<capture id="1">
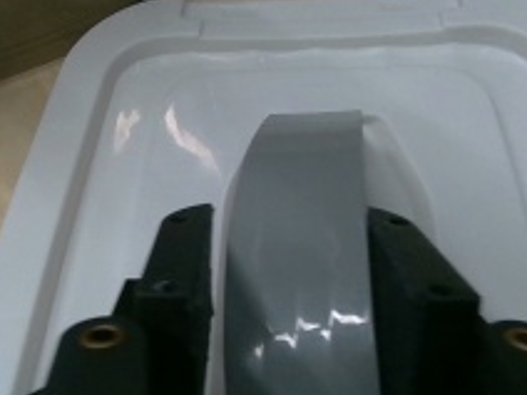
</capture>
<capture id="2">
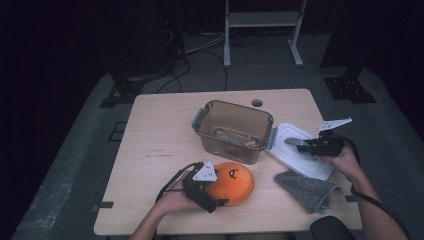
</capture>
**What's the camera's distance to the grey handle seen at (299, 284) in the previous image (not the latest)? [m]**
About 0.083m

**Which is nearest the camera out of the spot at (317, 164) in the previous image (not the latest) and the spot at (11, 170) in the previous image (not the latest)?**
The spot at (317, 164) in the previous image (not the latest)

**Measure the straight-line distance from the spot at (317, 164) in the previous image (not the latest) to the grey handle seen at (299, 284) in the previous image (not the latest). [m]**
About 0.025m

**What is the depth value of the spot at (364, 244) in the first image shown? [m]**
About 0.086m

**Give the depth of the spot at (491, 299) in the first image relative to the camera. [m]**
About 0.138m

